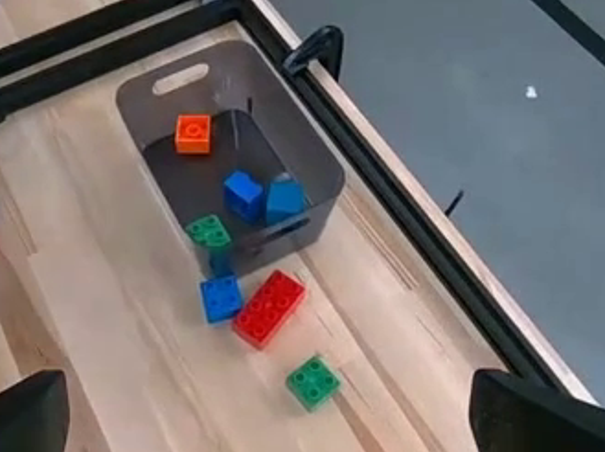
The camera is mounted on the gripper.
- Relative to the line the gripper points along, is the green cube brick at x=214, y=236 more than 1.7 in off? Reply YES or NO.
- YES
- Which direction, right or left, gets the green cube brick at x=214, y=236 over to the green block at x=311, y=381?
- Right
- vertically in the picture, does the green cube brick at x=214, y=236 go down or up to reach the green block at x=311, y=381?
- Down
